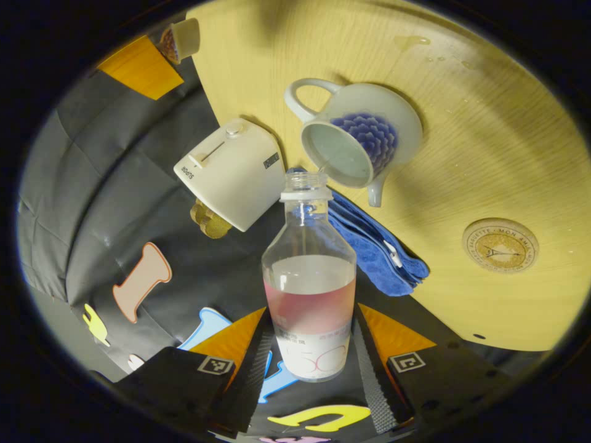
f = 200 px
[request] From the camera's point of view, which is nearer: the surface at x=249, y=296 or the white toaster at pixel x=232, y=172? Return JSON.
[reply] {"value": "white toaster at pixel x=232, y=172"}
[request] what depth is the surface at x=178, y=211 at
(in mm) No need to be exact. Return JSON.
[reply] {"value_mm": 475}
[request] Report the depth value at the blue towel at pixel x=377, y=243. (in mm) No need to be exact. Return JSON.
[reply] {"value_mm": 311}
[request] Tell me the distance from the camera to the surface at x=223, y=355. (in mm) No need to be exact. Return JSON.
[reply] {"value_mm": 74}
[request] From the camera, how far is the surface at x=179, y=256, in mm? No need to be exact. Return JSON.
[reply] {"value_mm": 454}
